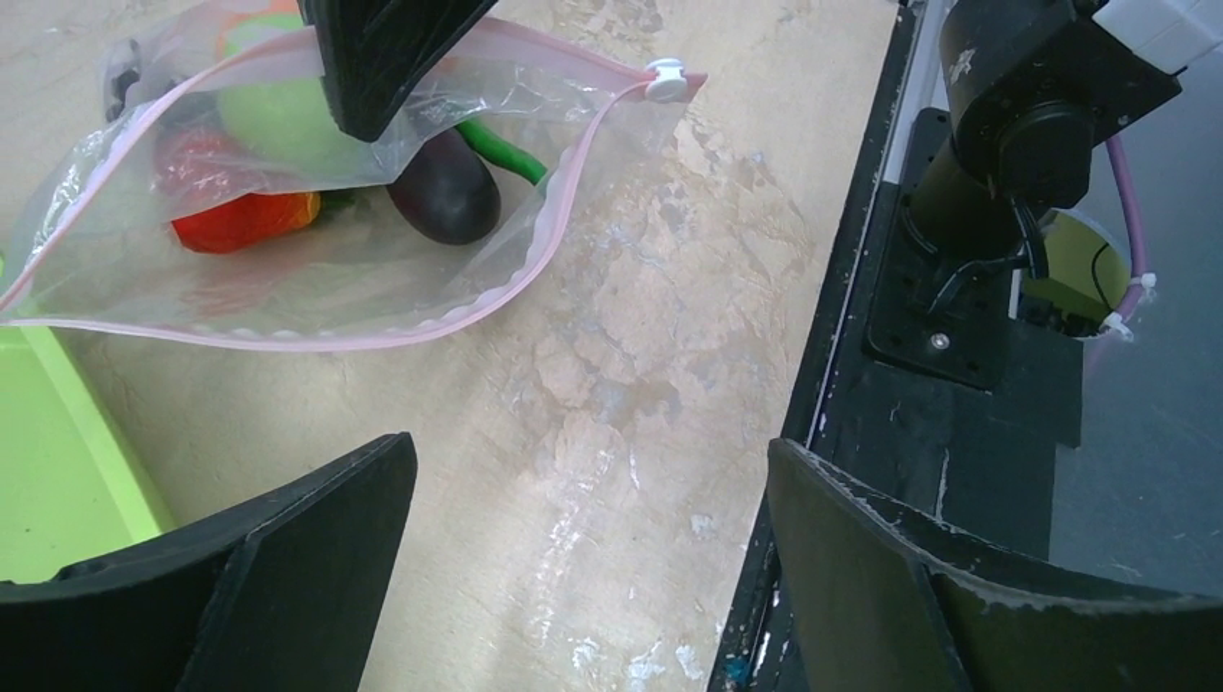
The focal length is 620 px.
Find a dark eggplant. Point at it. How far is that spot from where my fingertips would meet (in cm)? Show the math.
Where the fingertips would meet: at (588, 451), depth ≈ 14.8 cm
Dark eggplant: at (443, 191), depth ≈ 30.6 cm
Ahead = object depth − fingertip depth = 30.6 − 14.8 = 15.8 cm
Right of the fingertips ≈ -7.9 cm
Down from the fingertips ≈ -10.2 cm
Total distance = √(ahead² + right² + down²) = √(15.8² + (-7.9)² + (-10.2)²) = 20.4 cm
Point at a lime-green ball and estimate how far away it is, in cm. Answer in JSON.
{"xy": [273, 114], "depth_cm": 19.3}
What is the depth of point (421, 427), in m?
0.307
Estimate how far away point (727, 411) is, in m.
0.317
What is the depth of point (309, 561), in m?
0.097
